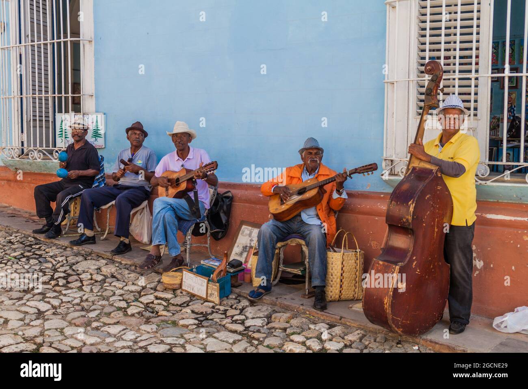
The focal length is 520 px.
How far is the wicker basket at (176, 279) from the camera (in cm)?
475.8
